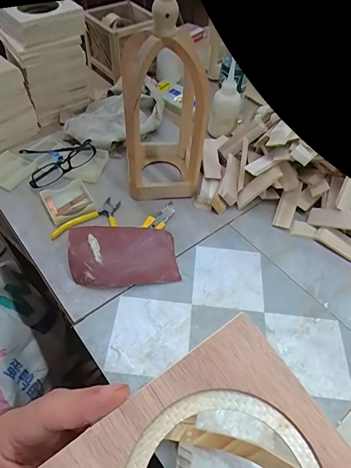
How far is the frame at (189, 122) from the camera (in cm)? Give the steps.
Edges: (149, 31), (160, 198)
Actual size ≈ 27.2 cm
Size in pixels = √((160 − 149)² + (198 − 31)²) = 167 px
Focal length ≈ 330 px
Distance from the camera = focal length × actual size ÷ size in pixels = 330 × 27.2 ÷ 167 = 53.7 cm
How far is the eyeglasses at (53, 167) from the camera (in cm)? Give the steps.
Edges: (19, 152), (91, 141)
Actual size ≈ 13.5 cm
Size in pixels = √((91 − 19)² + (152 − 141)²) = 73 px
Distance from the camera = focal length × actual size ÷ size in pixels = 330 × 13.5 ÷ 73 = 61.0 cm
